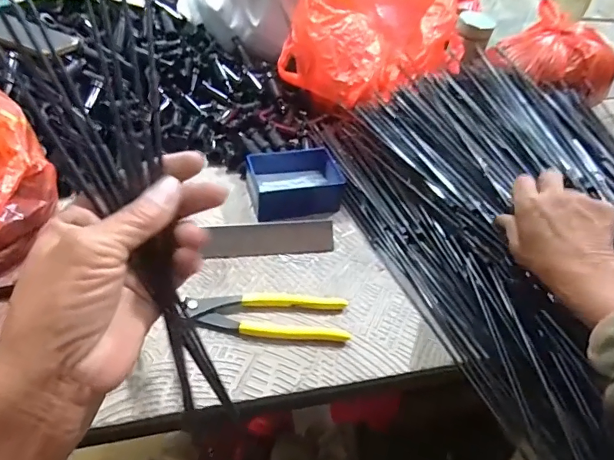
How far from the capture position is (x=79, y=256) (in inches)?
7.10

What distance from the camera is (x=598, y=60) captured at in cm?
73.7

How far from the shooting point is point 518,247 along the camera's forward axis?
1.331ft

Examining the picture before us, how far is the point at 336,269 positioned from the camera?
1.656ft

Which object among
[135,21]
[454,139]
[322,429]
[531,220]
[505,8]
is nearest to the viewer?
[531,220]

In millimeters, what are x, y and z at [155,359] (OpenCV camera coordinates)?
(-139, 118, 399)

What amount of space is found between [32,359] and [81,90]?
52.8 centimetres

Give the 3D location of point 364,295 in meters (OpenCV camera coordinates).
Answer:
(0.061, 0.070, 0.478)

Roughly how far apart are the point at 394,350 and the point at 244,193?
0.905 ft

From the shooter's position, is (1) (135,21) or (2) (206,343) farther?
(1) (135,21)

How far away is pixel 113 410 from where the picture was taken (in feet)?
1.182

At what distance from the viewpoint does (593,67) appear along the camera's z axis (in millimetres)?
732

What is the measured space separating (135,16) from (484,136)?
56.5 centimetres

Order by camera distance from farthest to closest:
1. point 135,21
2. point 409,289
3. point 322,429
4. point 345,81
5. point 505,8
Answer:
1. point 505,8
2. point 322,429
3. point 135,21
4. point 345,81
5. point 409,289

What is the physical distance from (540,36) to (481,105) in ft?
1.023

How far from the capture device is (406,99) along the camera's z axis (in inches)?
23.41

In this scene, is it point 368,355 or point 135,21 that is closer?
point 368,355

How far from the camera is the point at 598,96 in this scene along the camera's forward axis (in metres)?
0.766

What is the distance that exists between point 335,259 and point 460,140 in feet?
0.701

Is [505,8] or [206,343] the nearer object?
[206,343]

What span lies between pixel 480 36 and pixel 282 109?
420 mm

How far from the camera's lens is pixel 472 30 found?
84.0cm

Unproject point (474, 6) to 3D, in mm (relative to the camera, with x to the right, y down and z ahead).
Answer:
(365, -488, 991)
